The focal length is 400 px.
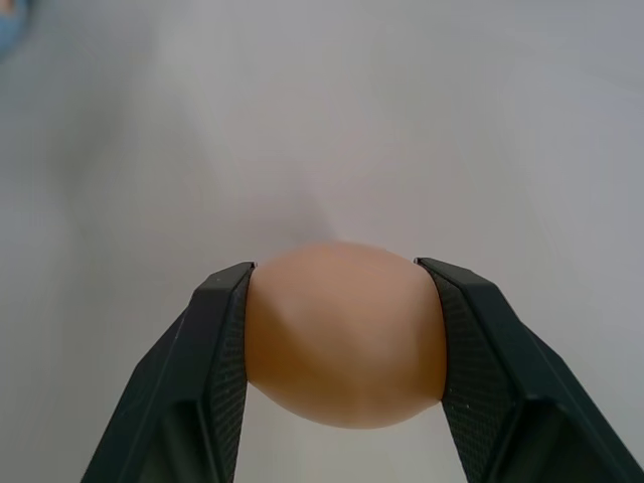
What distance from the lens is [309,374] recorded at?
7.6 centimetres

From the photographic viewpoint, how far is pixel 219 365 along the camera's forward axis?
0.206 feet

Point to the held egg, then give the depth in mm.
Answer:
(344, 333), 76 mm

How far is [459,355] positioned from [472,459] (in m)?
0.017

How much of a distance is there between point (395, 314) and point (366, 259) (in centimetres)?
1.5

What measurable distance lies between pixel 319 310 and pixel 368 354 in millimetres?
12

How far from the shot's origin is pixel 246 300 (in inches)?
3.26

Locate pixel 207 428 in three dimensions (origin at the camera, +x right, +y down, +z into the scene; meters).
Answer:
(-0.017, 0.029, 0.060)

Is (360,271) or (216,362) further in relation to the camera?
(360,271)

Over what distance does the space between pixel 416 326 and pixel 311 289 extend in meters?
0.022

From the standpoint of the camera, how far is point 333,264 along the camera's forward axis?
0.084 m

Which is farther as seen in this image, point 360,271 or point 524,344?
point 360,271

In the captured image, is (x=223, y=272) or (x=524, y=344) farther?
(x=223, y=272)

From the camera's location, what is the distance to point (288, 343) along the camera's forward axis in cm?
7.7

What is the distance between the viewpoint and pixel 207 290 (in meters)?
0.074

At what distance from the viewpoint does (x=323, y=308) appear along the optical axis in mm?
78

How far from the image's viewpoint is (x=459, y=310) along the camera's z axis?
2.87 inches

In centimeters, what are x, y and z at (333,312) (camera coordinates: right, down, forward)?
(0.3, 1.4, 7.7)
